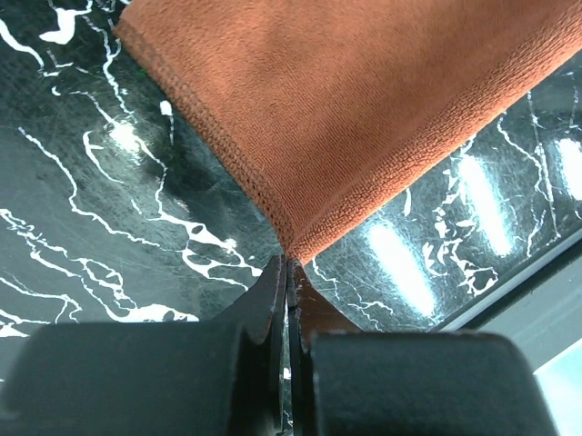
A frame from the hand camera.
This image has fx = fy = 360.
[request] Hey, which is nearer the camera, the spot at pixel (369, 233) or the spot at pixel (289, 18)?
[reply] spot at pixel (289, 18)
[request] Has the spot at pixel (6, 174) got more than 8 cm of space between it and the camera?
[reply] yes
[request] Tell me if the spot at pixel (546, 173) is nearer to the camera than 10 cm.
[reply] no
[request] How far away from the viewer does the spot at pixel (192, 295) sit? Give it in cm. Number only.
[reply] 21.5
